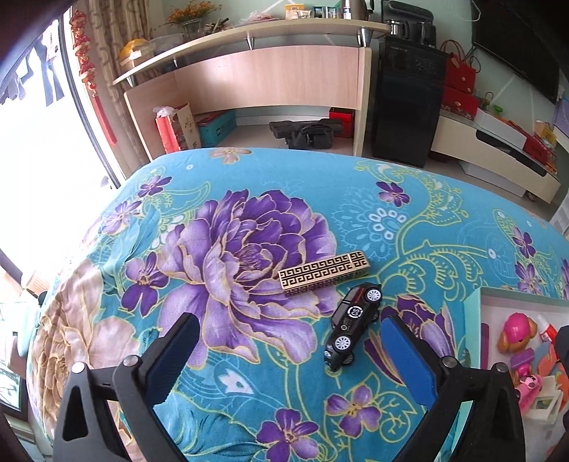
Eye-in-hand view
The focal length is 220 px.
**Question:** Please verify whether the lens is less than 200 centimeters from the wooden desk near 270,78. Reply YES or NO.
**Answer:** YES.

**Question:** Please verify whether the lens is less than 8 centimeters from the gold-and-black patterned box near 323,272. Reply YES or NO.
**Answer:** NO.

**Question:** Please verify whether the lens is less than 6 centimeters from the point at 269,384. Reply YES or NO.
**Answer:** NO.

**Question:** Please verify whether the lens is less than 9.7 centimeters from the point at 127,267. Reply YES or NO.
**Answer:** NO.

**Question:** Please verify whether the lens is less than 40 centimeters from the point at 210,343. Reply YES or NO.
**Answer:** YES.

**Question:** Please verify whether the lens is less than 7.4 centimeters from the black toy car near 352,326. Reply YES or NO.
**Answer:** NO.

**Question:** What's the z-distance of the point at 473,254 from the camera? Answer in centimetres.
**Answer:** 18.9

